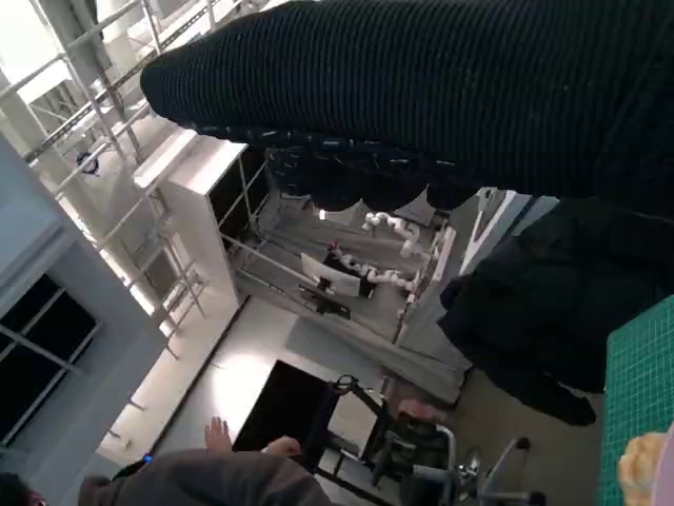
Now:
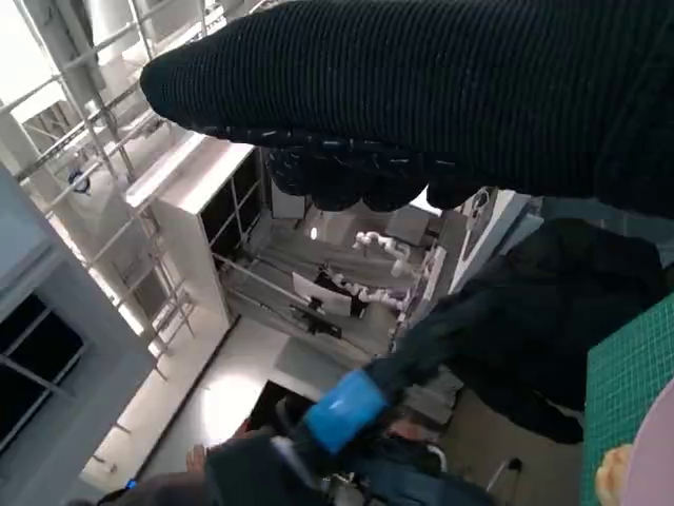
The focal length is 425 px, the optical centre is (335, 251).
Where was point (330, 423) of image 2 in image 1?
moved
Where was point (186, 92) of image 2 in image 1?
on the gripper
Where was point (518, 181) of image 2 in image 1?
on the gripper
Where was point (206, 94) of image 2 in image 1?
on the gripper
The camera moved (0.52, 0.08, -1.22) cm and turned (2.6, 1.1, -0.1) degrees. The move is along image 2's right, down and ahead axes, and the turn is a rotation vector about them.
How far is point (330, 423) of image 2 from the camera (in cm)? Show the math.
In image 1: it moved, so can't triangulate
Depth by eye ≈ 24.6 cm
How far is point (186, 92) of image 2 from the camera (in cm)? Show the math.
In image 1: it moves with the camera, so can't triangulate
Depth by eye ≈ 8.0 cm
